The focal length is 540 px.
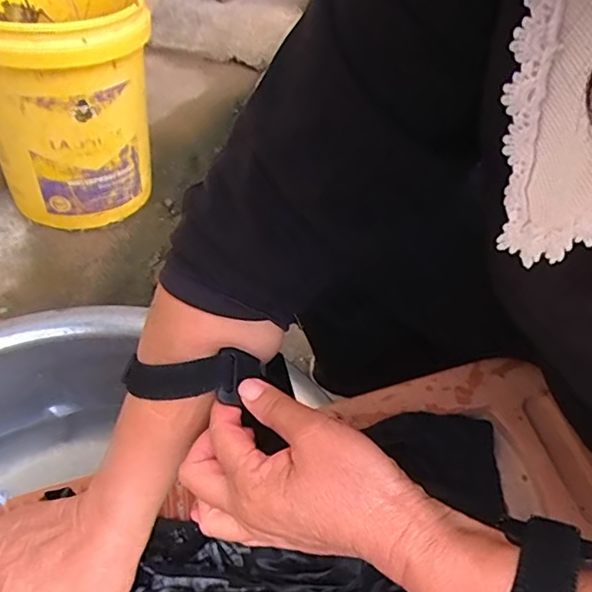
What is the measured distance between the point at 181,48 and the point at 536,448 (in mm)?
1471

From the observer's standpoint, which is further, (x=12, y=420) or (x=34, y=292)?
(x=34, y=292)

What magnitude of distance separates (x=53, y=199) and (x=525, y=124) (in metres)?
0.94

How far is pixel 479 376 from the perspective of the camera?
453mm

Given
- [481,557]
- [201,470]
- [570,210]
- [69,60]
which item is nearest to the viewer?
[570,210]

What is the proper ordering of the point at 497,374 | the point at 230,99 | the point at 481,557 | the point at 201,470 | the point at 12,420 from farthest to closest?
1. the point at 230,99
2. the point at 12,420
3. the point at 497,374
4. the point at 201,470
5. the point at 481,557

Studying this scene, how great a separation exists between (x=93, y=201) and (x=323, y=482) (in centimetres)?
86.4

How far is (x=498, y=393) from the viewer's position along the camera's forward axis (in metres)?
0.44

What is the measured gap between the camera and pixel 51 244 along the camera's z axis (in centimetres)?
97.6

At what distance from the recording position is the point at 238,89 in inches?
54.01

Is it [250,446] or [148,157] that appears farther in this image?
[148,157]

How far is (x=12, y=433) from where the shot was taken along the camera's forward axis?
0.59m

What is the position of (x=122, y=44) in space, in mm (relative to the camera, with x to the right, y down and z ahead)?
(-266, -384, 821)

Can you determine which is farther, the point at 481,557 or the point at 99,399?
the point at 99,399

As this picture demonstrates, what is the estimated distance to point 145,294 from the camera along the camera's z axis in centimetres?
89.5

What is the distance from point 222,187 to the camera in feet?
0.92

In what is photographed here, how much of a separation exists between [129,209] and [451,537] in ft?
3.06

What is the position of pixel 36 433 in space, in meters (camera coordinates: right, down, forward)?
(-0.296, 0.157, 0.605)

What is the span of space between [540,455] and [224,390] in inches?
10.04

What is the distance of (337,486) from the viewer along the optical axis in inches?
9.51

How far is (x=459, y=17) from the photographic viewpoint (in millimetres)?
206

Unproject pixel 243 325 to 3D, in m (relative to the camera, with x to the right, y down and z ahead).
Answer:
(-0.030, 0.017, 0.301)

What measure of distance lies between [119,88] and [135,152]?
5.29 inches
